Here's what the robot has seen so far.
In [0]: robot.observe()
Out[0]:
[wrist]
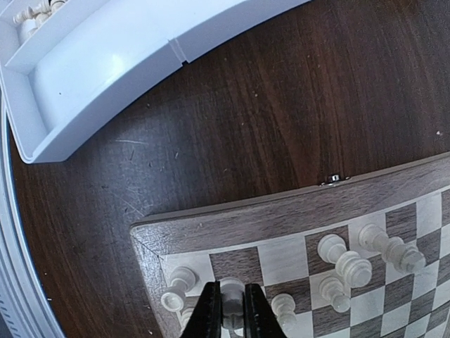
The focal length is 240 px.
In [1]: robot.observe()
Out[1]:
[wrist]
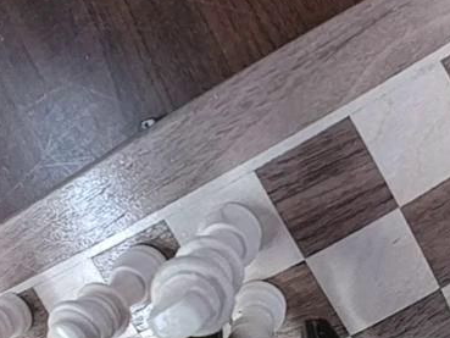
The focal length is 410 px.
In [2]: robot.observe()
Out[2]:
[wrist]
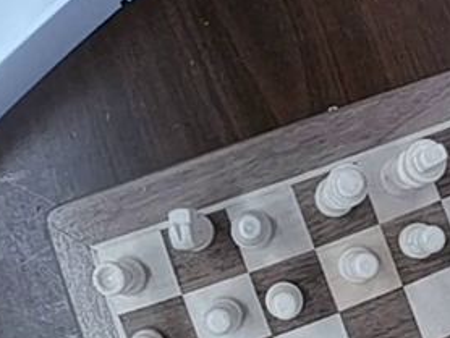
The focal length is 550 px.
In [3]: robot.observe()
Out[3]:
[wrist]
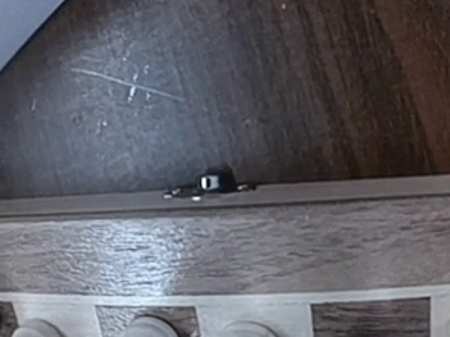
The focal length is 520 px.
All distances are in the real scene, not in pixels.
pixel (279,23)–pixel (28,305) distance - 11 cm.
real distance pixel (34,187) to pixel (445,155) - 13 cm.
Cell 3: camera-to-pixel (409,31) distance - 13 cm.
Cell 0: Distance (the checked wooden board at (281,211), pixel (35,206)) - 22 cm.
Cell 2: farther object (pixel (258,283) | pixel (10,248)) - Pixel (10,248).
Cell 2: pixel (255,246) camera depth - 24 cm.
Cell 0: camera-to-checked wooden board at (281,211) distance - 14 cm.
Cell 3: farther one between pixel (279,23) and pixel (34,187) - Pixel (34,187).
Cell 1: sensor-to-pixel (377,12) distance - 10 cm.
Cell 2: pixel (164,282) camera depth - 24 cm.
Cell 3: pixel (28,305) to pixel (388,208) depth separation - 3 cm.
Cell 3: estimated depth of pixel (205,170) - 15 cm.
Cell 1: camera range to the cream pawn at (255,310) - 10 cm.
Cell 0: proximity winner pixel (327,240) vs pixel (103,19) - Pixel (327,240).
